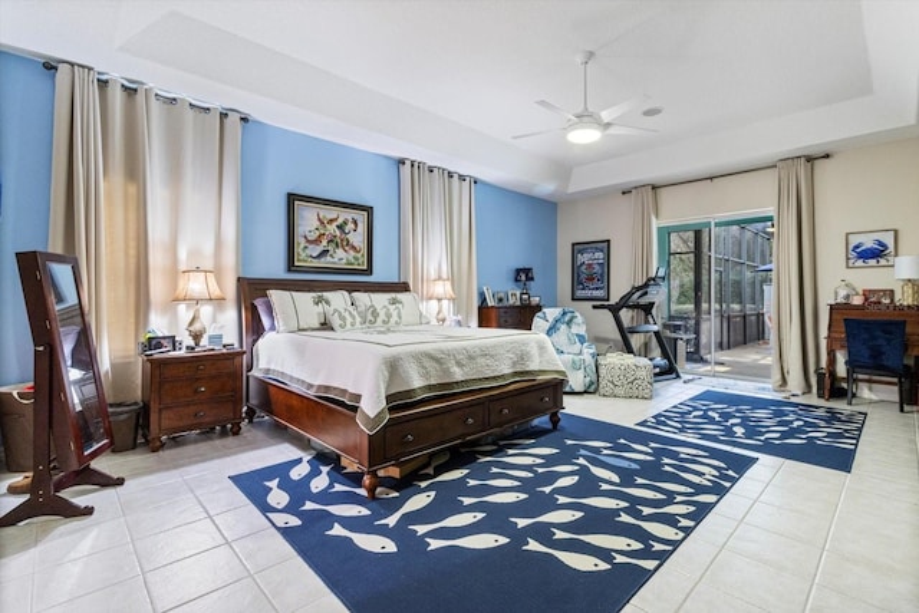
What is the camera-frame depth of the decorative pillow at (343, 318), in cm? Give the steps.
Edges: (326, 319), (361, 319)
Physical span across the line of sight ≈ 33.7 cm
Span in the image = 361 - 326 = 35 px
Focal length ≈ 430 px
Distance = focal length · physical span / span in the image = 430 · 33.7 / 35 = 414.0 cm
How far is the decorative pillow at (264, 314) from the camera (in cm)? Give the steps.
Edges: (259, 297), (272, 331)
Physical span across the line of sight ≈ 34.8 cm
Span in the image = √((272 - 259)² + (331 - 297)²) = 36 px
Distance = focal length · physical span / span in the image = 430 · 34.8 / 36 = 415.7 cm
